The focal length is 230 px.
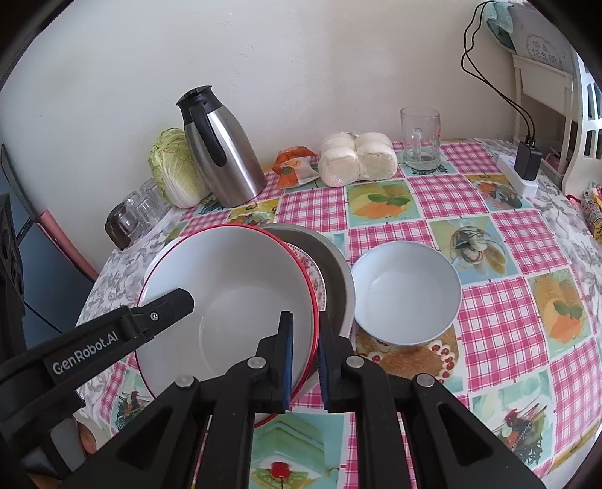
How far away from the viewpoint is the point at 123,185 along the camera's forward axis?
26.24 inches

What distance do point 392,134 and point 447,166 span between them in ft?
0.663

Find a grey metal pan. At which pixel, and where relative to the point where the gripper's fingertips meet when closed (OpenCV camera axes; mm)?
[335, 271], offset (34, -24, 99)

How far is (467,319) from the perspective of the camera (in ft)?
0.666

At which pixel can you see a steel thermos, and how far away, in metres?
(222, 151), 0.361 metres

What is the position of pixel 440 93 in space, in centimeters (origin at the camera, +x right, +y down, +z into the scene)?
(36.0, -42.6, 39.4)

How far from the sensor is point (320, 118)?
0.509 metres

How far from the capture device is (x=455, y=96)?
0.387m

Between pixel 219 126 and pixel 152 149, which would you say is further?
pixel 152 149

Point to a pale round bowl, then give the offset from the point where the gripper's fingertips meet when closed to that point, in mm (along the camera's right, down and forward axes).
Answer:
(408, 293), offset (116, 1, 97)

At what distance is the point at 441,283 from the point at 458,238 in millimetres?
120

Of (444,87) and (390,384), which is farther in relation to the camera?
(444,87)

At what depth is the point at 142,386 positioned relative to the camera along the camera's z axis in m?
0.256

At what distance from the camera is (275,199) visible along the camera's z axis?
455 millimetres

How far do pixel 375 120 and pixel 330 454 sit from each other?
659 mm

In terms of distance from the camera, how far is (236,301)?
16.1 cm

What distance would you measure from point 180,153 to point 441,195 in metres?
0.538

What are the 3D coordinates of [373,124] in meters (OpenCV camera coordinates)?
(0.190, -0.349, 0.504)

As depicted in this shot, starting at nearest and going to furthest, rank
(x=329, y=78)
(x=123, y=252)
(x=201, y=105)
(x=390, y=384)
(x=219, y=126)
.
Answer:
(x=390, y=384) → (x=201, y=105) → (x=219, y=126) → (x=329, y=78) → (x=123, y=252)

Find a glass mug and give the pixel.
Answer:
[420,139]

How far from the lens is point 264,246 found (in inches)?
5.28
